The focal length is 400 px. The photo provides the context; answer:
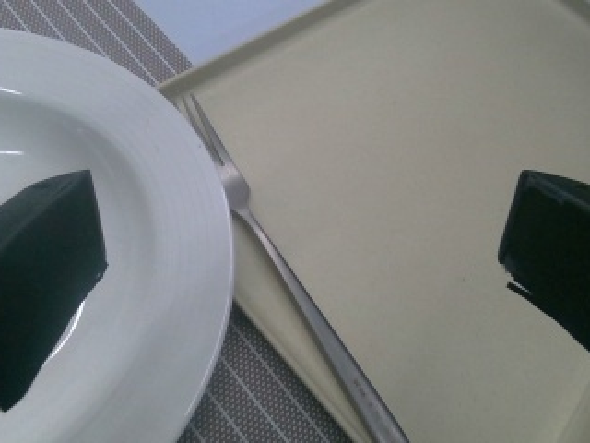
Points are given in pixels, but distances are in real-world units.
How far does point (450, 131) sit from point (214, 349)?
19.7cm

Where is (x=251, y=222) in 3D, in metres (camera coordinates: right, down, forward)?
(-0.021, 0.000, 0.193)

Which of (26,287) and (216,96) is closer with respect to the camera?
(26,287)

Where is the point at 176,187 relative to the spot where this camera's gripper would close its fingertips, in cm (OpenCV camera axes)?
(-5.0, -1.0, 5.9)

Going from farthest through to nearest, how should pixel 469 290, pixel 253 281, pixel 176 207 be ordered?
pixel 469 290 > pixel 253 281 > pixel 176 207

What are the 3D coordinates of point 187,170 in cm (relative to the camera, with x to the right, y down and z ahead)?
(-4.6, -2.2, 16.9)

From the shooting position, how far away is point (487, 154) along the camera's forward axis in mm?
254

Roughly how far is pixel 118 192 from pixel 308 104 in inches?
4.71

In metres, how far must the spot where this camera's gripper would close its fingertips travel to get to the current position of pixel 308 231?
0.094

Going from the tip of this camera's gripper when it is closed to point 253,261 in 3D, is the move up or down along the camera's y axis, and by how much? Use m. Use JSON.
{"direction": "down", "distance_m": 0.023}

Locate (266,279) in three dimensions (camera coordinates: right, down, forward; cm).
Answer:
(-1.4, 2.7, 18.7)

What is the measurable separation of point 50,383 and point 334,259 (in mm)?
131

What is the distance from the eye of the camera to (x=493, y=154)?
0.836 ft

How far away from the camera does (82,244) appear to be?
0.253 feet

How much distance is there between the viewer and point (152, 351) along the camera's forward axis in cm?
14.0

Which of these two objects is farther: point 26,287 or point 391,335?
point 391,335

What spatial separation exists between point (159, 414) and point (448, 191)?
187 millimetres

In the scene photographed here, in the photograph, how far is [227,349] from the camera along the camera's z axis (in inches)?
6.80

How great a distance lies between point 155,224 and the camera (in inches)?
6.39

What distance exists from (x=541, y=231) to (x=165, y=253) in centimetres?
12.7

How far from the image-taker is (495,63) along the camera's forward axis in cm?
29.3

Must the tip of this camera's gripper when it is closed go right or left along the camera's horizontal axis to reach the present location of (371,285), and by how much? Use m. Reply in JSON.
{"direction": "right", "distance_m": 0.038}

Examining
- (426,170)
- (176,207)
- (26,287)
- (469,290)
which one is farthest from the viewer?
(426,170)

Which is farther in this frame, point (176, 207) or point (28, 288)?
point (176, 207)

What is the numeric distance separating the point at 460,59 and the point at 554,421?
228 millimetres

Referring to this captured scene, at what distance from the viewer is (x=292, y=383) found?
0.568 feet

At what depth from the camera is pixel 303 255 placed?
0.641ft
